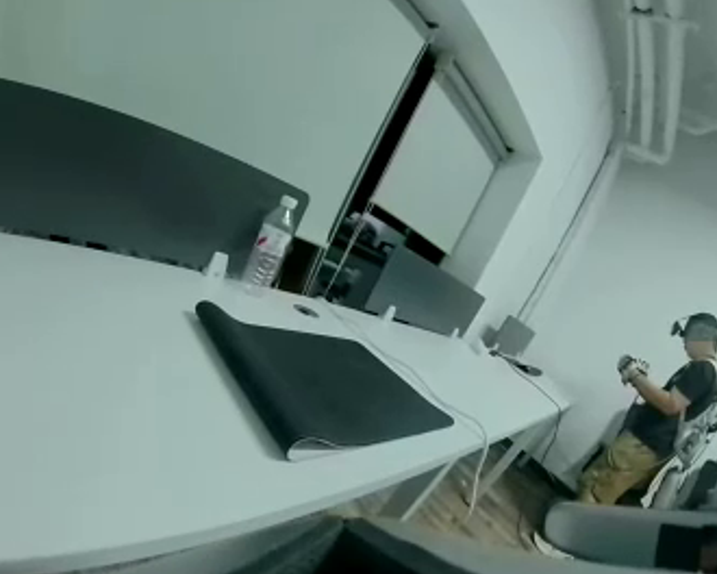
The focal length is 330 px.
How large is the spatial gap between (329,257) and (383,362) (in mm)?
636

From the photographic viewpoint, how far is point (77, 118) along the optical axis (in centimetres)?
42.7

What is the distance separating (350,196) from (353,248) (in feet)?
0.83

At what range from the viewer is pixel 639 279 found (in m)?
2.28

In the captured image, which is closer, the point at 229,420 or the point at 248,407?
the point at 229,420

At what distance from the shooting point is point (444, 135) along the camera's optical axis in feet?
4.54

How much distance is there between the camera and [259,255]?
0.69 meters

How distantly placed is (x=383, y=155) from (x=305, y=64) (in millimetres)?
478

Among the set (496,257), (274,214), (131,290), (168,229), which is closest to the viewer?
(131,290)

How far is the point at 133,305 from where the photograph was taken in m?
0.42

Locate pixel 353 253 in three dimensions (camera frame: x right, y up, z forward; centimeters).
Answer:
(-2.1, 13.6, 133.7)

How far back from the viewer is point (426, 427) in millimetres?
486

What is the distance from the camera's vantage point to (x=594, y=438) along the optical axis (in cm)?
222.2

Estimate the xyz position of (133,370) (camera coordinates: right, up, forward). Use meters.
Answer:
(-0.233, -0.077, 0.290)

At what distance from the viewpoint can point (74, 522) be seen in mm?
125

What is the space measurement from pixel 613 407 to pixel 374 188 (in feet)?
8.47

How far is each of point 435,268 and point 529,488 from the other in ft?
7.24

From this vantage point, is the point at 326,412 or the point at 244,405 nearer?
the point at 244,405

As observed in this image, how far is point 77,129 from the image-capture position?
1.425 ft

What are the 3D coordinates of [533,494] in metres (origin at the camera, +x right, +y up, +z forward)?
(1.432, -1.580, 2.100)

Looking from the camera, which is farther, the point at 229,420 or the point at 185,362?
the point at 185,362

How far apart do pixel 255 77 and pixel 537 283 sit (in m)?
2.51

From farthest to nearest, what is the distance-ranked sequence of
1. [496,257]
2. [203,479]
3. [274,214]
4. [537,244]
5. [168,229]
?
[537,244], [496,257], [274,214], [168,229], [203,479]
